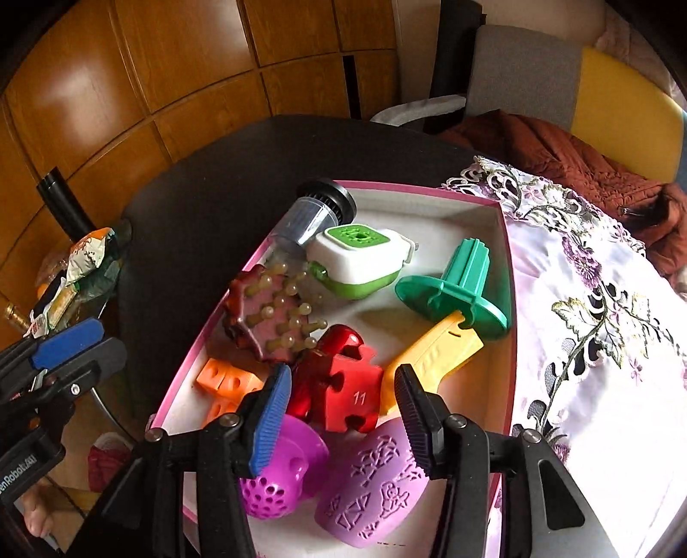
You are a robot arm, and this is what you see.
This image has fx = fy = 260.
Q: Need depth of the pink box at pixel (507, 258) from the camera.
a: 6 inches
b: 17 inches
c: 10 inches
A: a
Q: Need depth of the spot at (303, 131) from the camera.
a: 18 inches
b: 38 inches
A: a
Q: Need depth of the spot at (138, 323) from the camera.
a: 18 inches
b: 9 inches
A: b
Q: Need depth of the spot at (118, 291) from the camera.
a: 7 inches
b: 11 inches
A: b
